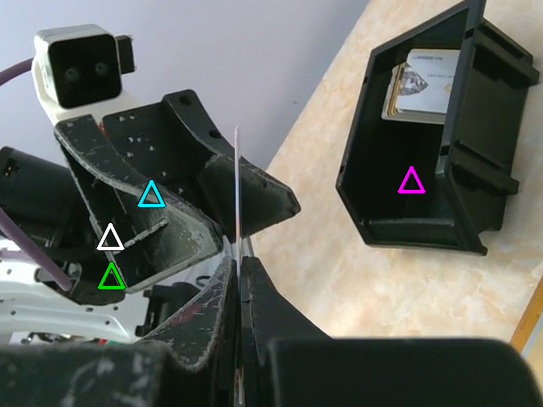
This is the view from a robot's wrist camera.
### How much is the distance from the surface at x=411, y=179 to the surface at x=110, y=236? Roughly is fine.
approx. 29cm

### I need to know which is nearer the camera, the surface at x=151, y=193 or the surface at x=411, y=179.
the surface at x=151, y=193

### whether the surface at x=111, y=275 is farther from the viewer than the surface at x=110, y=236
yes

